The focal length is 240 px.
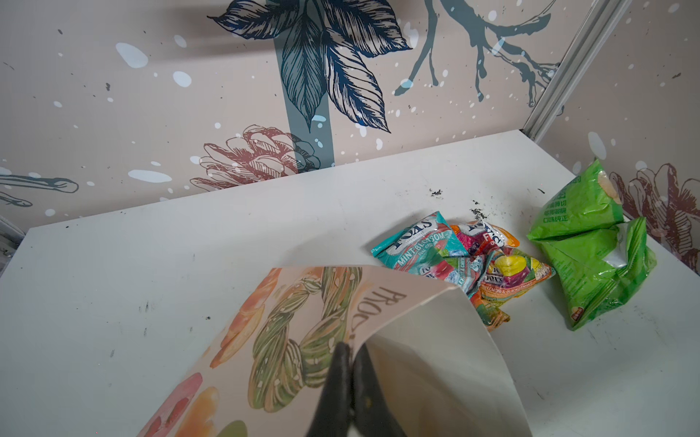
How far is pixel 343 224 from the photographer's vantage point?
470mm

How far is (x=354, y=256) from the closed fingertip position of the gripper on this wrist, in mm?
336

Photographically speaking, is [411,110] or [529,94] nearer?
[411,110]

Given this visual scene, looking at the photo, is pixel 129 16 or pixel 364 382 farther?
pixel 129 16

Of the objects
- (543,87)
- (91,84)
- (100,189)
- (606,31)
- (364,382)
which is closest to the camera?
(364,382)

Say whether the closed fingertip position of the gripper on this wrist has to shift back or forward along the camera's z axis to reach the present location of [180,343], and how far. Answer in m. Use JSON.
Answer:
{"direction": "forward", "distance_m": 0.248}

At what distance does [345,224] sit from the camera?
0.470 meters

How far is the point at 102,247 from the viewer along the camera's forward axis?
433 millimetres

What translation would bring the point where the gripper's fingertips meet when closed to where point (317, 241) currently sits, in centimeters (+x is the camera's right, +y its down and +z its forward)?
(-5.6, -0.2, 35.2)

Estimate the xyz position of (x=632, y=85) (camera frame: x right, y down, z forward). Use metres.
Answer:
(0.562, -0.237, 0.488)

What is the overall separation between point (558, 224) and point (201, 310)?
561 mm

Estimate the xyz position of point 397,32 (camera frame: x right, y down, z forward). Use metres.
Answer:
(0.087, -0.303, 0.441)

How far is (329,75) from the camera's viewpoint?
0.457m

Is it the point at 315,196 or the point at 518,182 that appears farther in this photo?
the point at 518,182

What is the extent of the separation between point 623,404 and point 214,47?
2.361 ft

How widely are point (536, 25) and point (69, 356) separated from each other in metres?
0.946

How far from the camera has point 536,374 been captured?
32.4 centimetres

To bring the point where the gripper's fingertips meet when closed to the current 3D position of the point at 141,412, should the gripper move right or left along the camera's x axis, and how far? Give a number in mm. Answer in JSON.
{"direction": "left", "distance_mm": 249}

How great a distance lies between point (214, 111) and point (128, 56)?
0.405 feet

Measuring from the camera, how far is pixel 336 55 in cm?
43.8

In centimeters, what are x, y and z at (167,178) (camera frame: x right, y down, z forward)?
(-36.1, -6.4, 49.2)

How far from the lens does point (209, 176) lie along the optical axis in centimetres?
51.4

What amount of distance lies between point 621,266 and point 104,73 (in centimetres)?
76.1

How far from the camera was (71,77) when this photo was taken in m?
0.349

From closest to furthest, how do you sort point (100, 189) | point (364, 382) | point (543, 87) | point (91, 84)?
1. point (364, 382)
2. point (91, 84)
3. point (100, 189)
4. point (543, 87)

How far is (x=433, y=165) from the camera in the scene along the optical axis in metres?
0.578

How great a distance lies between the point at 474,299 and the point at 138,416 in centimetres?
44.1
